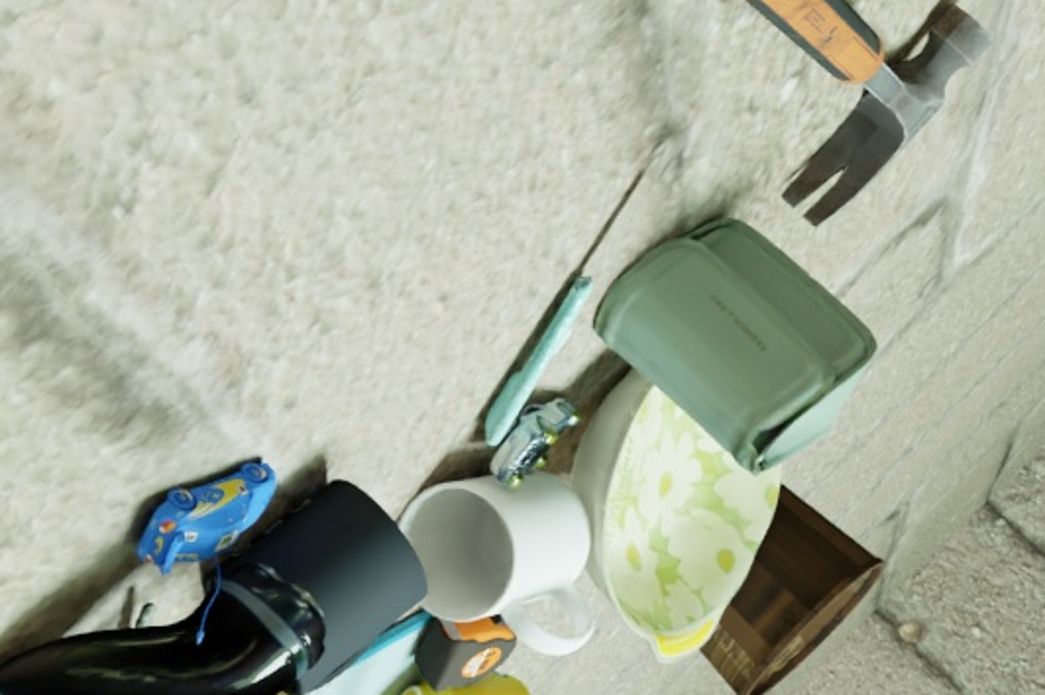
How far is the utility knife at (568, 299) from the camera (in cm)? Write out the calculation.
Opposite edges: (641, 172), (486, 444)
Physical size across the view ≈ 15.6 cm
Size in the image = √((641 − 486)² + (444 − 172)²) = 313 px
Focal length ≈ 1800 px
Depth = focal length × physical size ÷ size in the image = 1800 × 15.6 ÷ 313 = 89.7 cm
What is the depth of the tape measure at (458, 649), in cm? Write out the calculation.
Opposite edges: (413, 651), (513, 651)
Physical size across the view ≈ 6.3 cm
Size in the image = 513 − 413 = 100 px
Depth = focal length × physical size ÷ size in the image = 1800 × 6.3 ÷ 100 = 113.4 cm
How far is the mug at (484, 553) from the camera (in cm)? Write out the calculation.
Opposite edges: (401, 530), (590, 530)
Physical size across the view ≈ 10.3 cm
Size in the image = 590 − 401 = 189 px
Depth = focal length × physical size ÷ size in the image = 1800 × 10.3 ÷ 189 = 98.1 cm
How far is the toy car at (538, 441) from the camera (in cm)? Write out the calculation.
Opposite edges: (566, 398), (496, 479)
Physical size across the view ≈ 5.8 cm
Size in the image = √((566 − 496)² + (479 − 398)²) = 107 px
Depth = focal length × physical size ÷ size in the image = 1800 × 5.8 ÷ 107 = 97.6 cm
